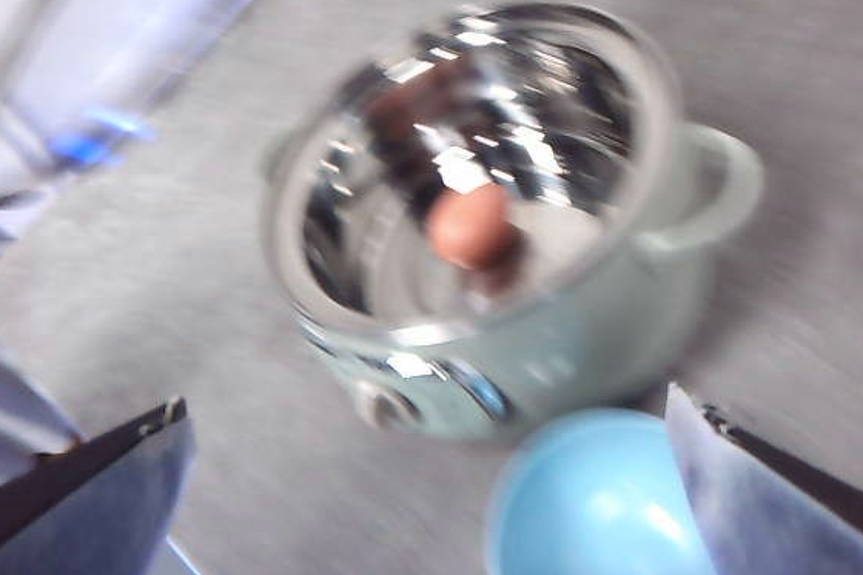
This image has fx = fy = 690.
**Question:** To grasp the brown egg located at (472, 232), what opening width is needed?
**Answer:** 1.9 in.

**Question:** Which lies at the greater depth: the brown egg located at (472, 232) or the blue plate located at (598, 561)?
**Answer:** The brown egg.

